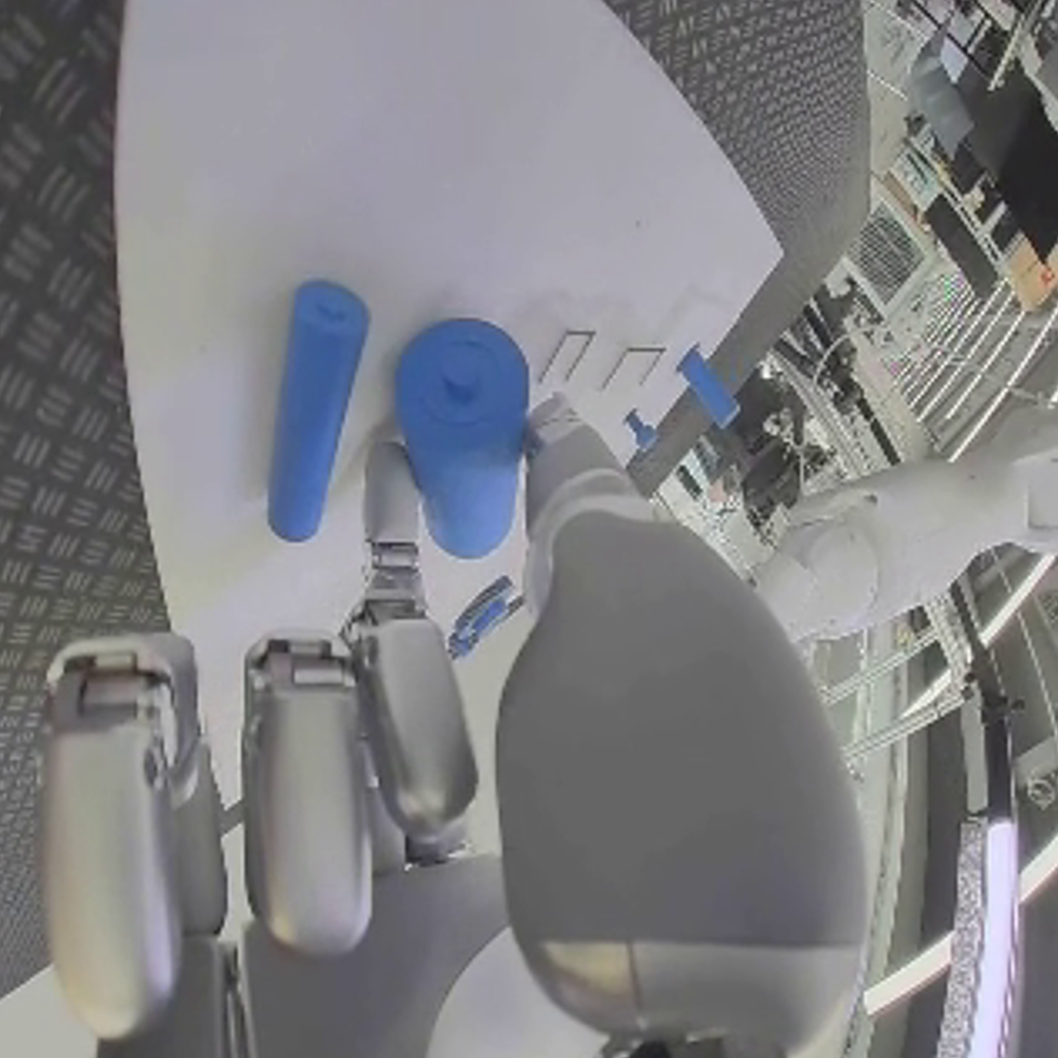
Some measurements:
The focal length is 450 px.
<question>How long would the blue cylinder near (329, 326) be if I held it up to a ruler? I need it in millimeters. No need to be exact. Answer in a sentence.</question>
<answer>The overall length of the blue cylinder near (329, 326) works out to 49 millimeters.</answer>
